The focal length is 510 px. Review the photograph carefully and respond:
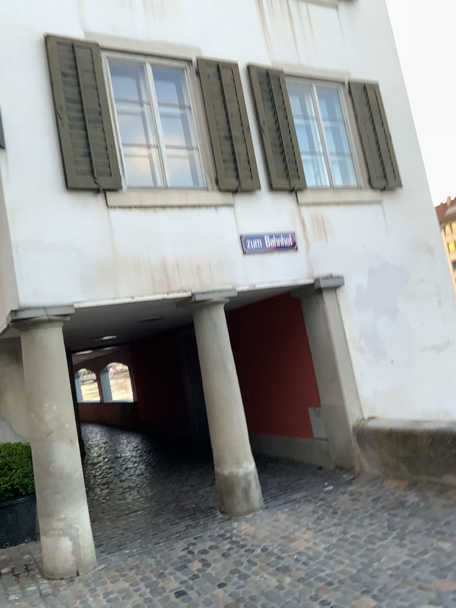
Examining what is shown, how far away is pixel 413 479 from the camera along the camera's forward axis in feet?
16.3

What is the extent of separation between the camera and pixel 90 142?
4.76 m

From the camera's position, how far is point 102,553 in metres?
4.33

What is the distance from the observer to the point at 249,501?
15.6ft

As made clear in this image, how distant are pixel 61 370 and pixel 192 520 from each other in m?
1.89

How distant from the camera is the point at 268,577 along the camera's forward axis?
3500 mm

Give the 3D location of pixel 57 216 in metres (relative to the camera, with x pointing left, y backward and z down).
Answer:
(1.54, -4.60, -0.74)

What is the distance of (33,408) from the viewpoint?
4.28 meters

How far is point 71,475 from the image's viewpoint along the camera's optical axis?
4273 mm

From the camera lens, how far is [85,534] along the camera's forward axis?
4199mm

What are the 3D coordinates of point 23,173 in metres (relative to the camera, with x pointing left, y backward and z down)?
(1.80, -4.49, -1.10)

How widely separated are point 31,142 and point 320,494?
426 centimetres

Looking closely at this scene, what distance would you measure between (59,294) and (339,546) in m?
3.06

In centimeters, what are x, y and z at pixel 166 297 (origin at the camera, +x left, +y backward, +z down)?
(59, -493, -1)

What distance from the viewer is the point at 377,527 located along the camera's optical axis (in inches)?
158
